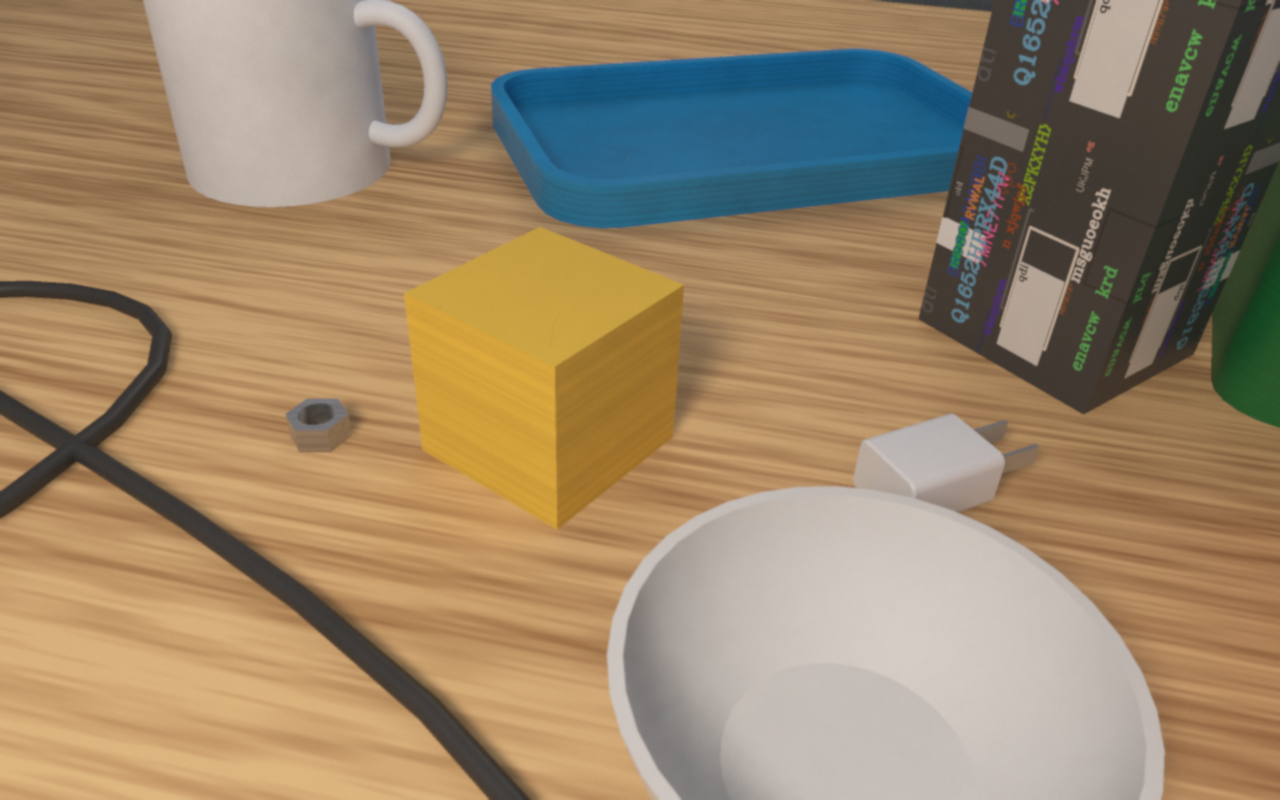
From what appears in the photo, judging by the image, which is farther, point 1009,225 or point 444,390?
point 1009,225

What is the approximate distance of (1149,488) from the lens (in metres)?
0.292

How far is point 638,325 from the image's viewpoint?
0.853 ft

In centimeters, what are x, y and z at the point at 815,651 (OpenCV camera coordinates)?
(4.1, 5.9, 22.9)

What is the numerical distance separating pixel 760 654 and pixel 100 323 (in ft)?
0.858

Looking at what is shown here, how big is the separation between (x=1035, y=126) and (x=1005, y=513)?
120 mm

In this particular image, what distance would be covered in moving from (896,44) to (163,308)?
1.674 feet

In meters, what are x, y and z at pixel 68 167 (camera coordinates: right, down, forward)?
(-0.263, -0.107, 0.449)

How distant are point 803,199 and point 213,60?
0.830 feet

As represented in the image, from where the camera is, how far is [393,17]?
0.402m

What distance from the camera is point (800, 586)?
0.759ft

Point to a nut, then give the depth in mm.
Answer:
[318, 425], 287 mm

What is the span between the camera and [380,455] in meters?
0.290

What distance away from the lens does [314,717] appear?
0.710 ft

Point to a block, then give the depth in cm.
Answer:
(545,370), 23.9 cm

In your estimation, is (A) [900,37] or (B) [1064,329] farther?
(A) [900,37]

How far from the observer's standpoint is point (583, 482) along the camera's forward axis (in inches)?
10.59

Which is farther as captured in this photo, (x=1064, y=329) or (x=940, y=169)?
(x=940, y=169)

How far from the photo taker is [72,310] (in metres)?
0.349
